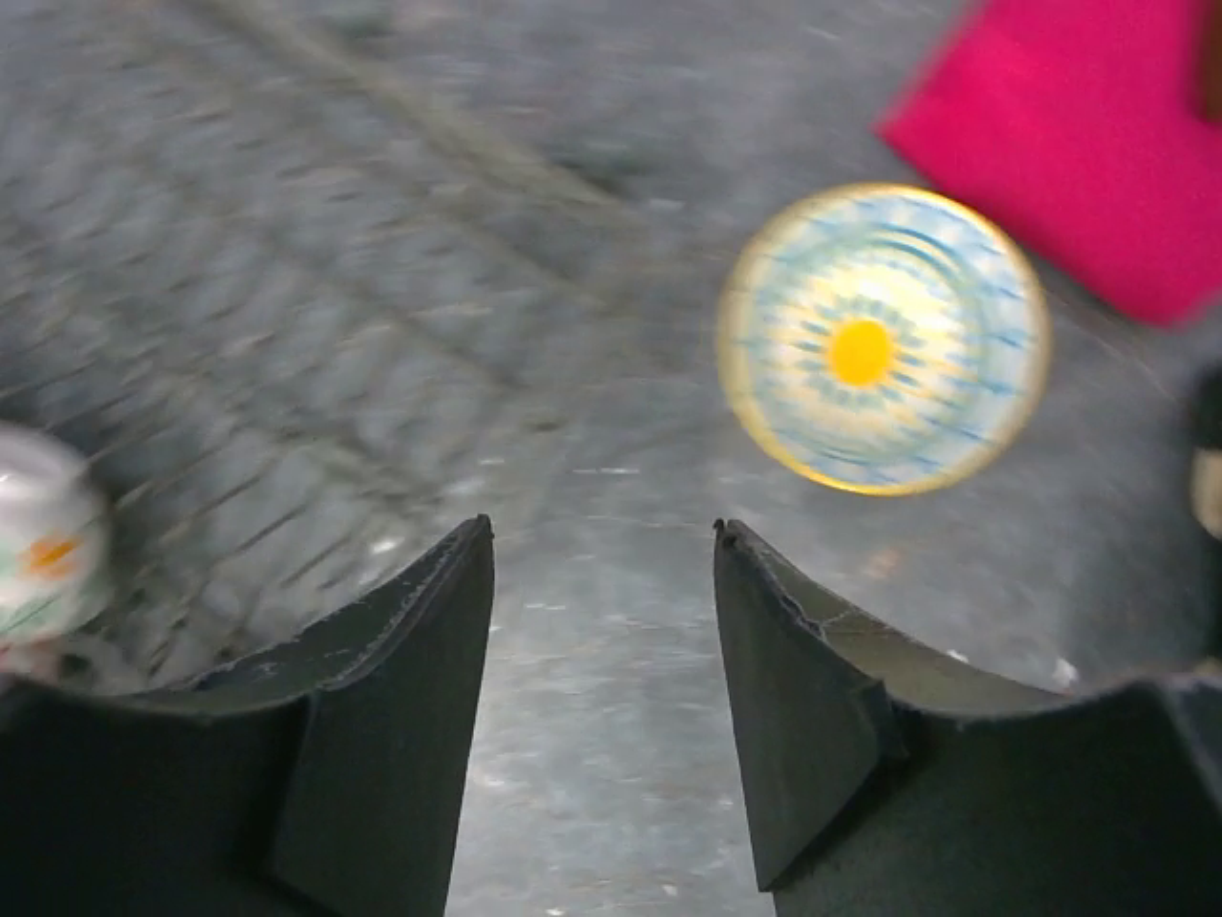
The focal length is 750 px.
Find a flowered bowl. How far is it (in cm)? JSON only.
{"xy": [884, 333], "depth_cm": 32.9}
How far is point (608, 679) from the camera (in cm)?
36.6
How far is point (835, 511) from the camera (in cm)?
35.3
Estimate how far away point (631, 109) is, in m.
0.365
